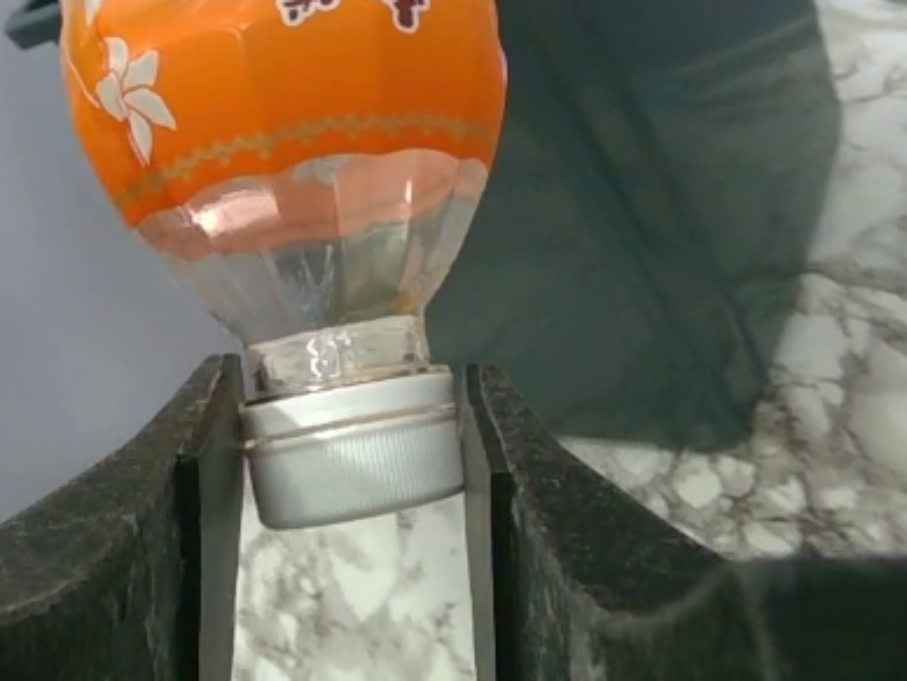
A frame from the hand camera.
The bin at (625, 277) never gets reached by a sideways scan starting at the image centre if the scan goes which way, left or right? Left
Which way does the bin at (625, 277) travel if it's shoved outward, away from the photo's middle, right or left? Right
